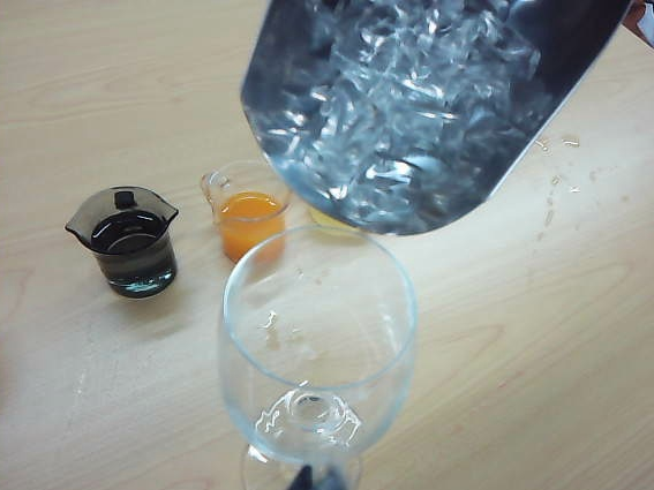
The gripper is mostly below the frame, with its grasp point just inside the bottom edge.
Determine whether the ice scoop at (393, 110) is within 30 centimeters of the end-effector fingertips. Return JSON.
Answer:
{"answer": true}
